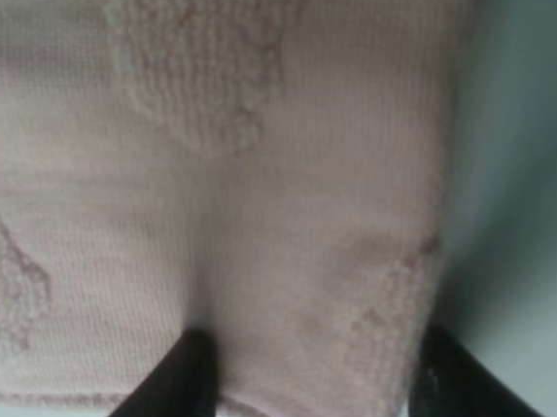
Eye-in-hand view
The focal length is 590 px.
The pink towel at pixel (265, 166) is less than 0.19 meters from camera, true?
Yes

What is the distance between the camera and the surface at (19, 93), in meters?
0.100

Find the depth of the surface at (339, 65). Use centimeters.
9.2

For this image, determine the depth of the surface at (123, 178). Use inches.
4.2

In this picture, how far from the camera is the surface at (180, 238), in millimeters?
110

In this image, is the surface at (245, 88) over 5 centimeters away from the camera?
Yes

